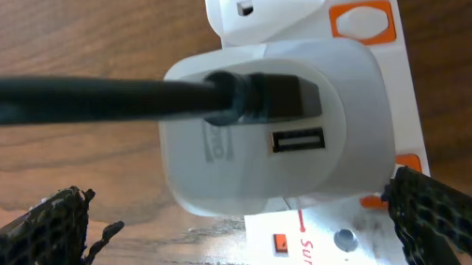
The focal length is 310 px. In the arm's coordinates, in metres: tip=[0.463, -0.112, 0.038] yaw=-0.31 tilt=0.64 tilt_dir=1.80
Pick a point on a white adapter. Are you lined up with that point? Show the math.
White adapter: pixel (241, 166)
Where the gripper would land, going straight down: (226, 206)
Gap right in the image ≈ 0.008 m
Gap up in the image ≈ 0.014 m
Image right, in the arm's axes = (cos(yaw), sin(yaw)) = (cos(-0.31), sin(-0.31)) = (0.952, -0.305)
Image up, in the arm's axes = (-sin(yaw), cos(yaw)) = (0.305, 0.952)
Move = gap right × image right + gap up × image up = 0.008 × (0.952, -0.305) + 0.014 × (0.305, 0.952) = (0.012, 0.011) m
New position = tip + move = (0.463, -0.112) + (0.012, 0.011) = (0.475, -0.101) m
Distance to move = √(0.012² + 0.011²) = 0.016 m
Lined up (within 0.02 m)? 0.016 < 0.02, so yes
